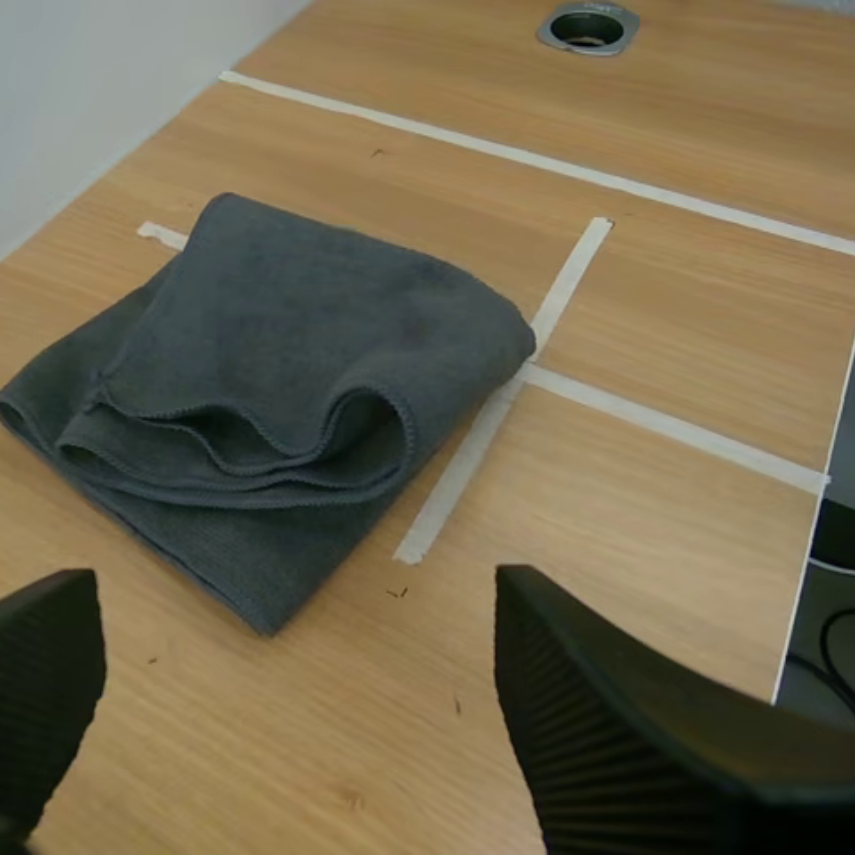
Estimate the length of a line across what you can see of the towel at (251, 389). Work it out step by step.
Physical size ≈ 18.4 cm
Opposite edges: (126, 526), (386, 243)
Size in the image = sqrt((386 - 126)^2 + (526 - 243)^2) = 384 px
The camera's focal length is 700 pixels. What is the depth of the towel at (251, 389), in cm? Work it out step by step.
Depth = focal length * physical size / size in the image = 700 * 18.4 / 384 = 33.5 cm
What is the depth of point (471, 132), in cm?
46.2
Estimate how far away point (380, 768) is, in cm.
24.8
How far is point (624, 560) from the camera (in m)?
0.288
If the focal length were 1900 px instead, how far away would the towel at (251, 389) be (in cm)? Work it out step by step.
Depth = focal length * physical size / size in the image = 1900 * 18.4 / 384 = 91.0 cm
